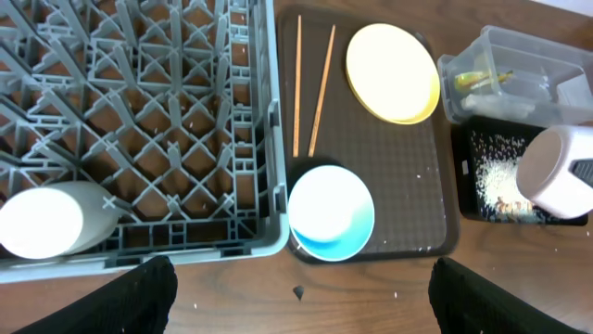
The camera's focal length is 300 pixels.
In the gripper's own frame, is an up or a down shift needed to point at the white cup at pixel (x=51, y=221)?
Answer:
Down.
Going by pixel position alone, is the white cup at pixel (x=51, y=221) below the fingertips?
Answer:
No.
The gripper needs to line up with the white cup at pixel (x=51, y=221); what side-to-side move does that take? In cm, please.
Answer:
Left: 19.9 cm.
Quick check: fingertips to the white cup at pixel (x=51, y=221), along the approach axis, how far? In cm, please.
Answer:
12.5 cm.
